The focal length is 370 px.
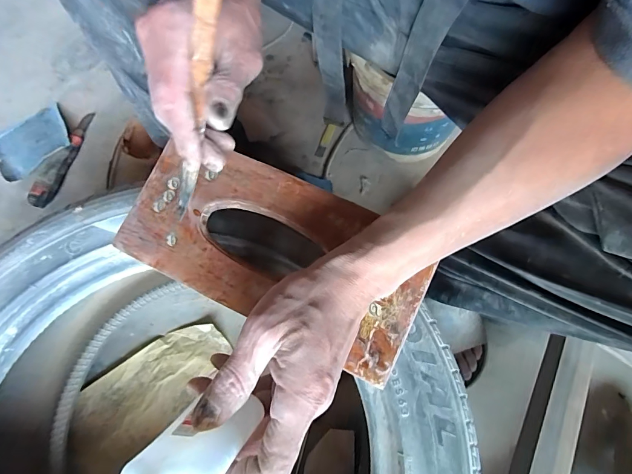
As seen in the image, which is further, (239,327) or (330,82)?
(239,327)

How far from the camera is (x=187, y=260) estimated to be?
31.9 centimetres

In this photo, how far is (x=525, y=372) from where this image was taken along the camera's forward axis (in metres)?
0.531

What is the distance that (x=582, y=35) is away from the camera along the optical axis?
206 mm

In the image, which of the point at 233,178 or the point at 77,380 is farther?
the point at 77,380

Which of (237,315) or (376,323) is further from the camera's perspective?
(237,315)

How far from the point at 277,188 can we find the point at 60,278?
27.5cm

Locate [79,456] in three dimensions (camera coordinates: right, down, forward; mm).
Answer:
(-332, 311, 541)

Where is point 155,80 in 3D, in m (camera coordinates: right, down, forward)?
(-0.102, -0.100, 0.241)

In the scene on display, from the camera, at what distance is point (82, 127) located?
0.704 m

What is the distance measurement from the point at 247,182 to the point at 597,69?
254mm

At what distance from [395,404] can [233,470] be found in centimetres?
19.6

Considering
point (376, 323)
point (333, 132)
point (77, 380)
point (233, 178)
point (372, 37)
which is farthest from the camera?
point (333, 132)

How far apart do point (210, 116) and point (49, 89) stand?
2.336 feet

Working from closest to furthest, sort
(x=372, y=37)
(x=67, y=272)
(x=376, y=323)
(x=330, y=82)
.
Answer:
(x=376, y=323) < (x=372, y=37) < (x=67, y=272) < (x=330, y=82)

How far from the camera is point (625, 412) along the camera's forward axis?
50.3 cm

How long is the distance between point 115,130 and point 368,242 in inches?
24.73

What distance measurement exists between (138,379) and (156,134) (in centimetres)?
36.0

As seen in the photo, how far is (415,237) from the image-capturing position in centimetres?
22.5

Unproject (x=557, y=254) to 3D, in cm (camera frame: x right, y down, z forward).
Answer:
(19.8, 1.4, 29.1)

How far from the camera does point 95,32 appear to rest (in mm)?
440

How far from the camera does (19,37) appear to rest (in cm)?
77.5

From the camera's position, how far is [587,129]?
19.4cm
